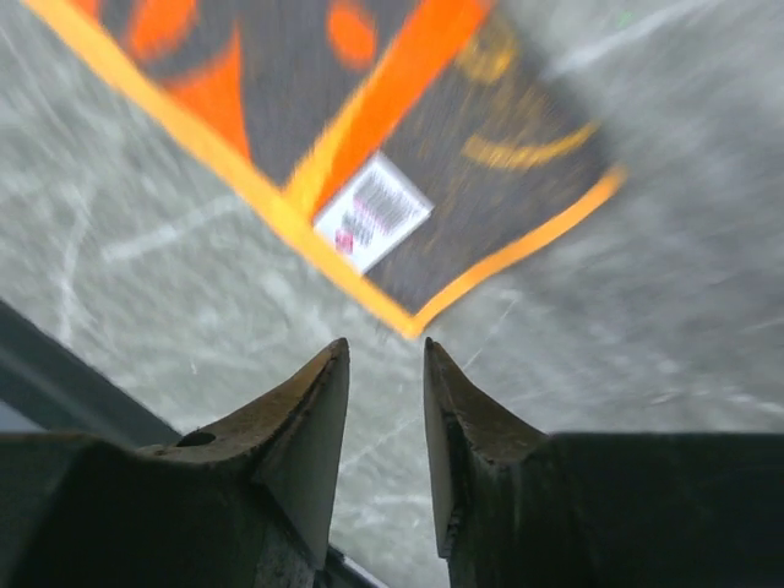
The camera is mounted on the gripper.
The depth at the white label seen at (371, 210) is 21 cm.
The real-world width of the white label seen at (371, 210) is close to 3 cm.
